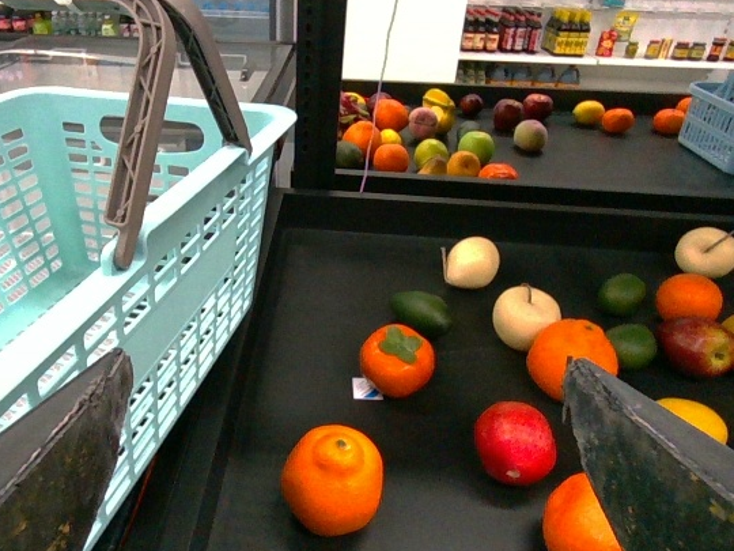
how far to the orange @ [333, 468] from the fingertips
Approximately 38.9 centimeters.
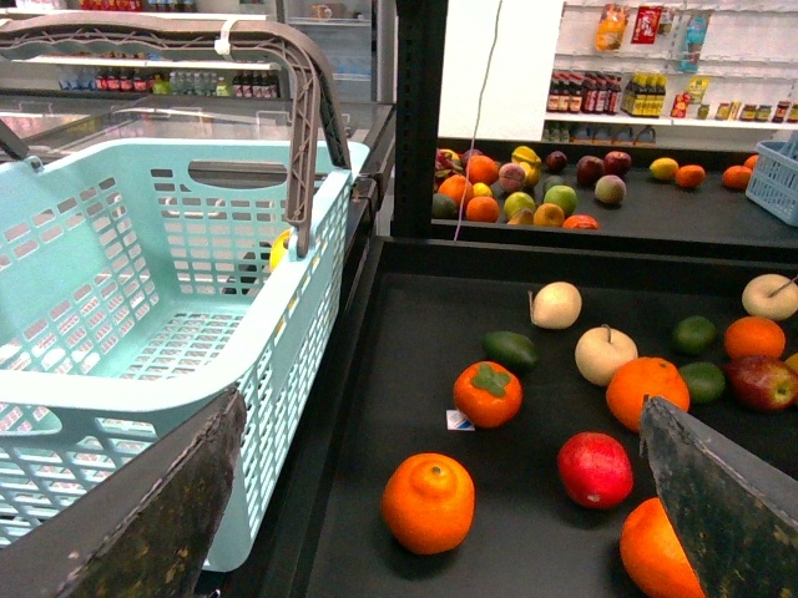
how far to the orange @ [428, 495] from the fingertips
Approximately 38.8 centimeters.
